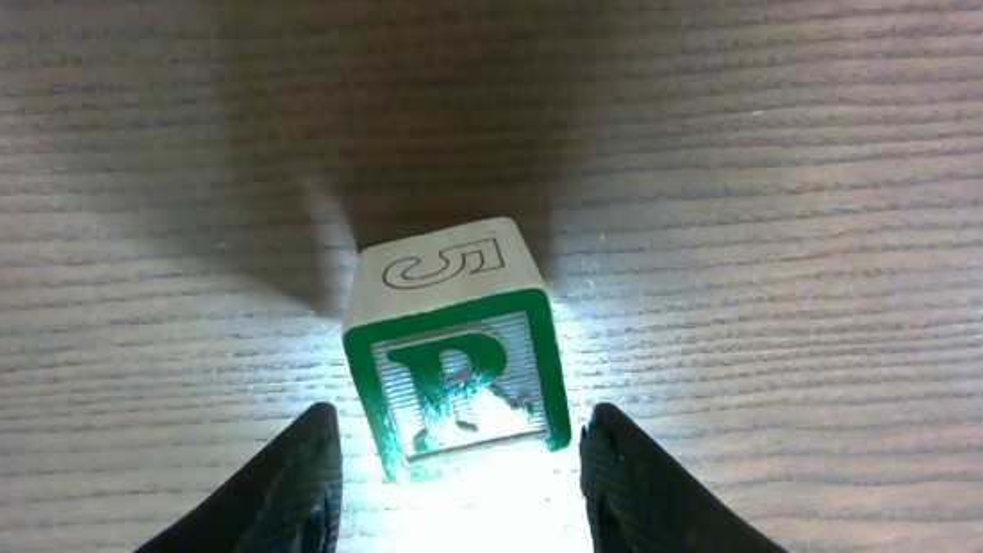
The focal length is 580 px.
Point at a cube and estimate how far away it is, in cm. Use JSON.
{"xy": [446, 332], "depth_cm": 8.2}
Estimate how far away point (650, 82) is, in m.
0.102
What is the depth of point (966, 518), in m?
0.146
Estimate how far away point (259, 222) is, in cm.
10.6
